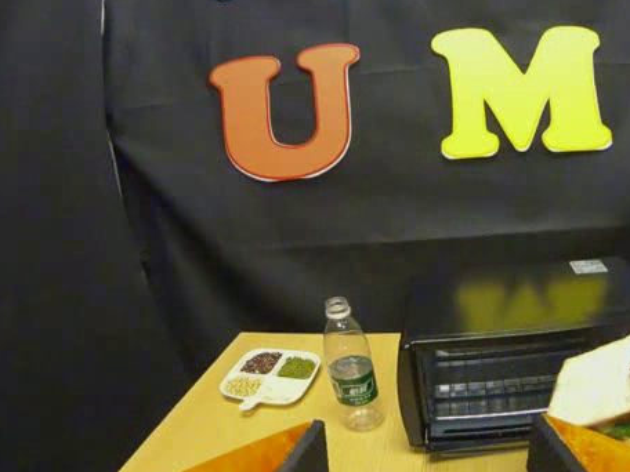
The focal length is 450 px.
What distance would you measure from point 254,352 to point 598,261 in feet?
1.924

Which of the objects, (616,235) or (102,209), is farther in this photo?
(102,209)

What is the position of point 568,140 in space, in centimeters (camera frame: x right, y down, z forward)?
(47.3, -21.5, 72.0)

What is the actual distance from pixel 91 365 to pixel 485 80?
39.66 inches

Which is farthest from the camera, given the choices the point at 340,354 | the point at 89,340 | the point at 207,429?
the point at 89,340

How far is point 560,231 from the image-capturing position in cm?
74.0

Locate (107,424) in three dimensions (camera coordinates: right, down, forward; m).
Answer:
(-0.477, 0.438, 0.793)

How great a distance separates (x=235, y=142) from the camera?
2.851ft

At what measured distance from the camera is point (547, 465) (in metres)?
0.105

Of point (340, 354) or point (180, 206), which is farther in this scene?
point (180, 206)

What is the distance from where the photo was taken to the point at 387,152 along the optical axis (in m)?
0.816

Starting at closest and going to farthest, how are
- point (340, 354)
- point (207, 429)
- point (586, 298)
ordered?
point (586, 298), point (340, 354), point (207, 429)

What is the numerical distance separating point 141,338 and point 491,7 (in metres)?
1.065

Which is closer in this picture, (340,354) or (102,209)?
(340,354)

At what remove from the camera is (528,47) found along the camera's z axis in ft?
2.324

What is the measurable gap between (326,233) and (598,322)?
0.571m

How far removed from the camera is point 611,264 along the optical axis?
0.504m

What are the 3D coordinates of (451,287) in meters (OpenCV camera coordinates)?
(0.173, 0.076, 0.543)

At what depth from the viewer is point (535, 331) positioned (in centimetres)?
39.1

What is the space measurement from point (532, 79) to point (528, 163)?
19.2 cm

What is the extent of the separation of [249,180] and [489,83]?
517 mm

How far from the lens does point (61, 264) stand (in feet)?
2.481

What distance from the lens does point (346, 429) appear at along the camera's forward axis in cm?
55.2
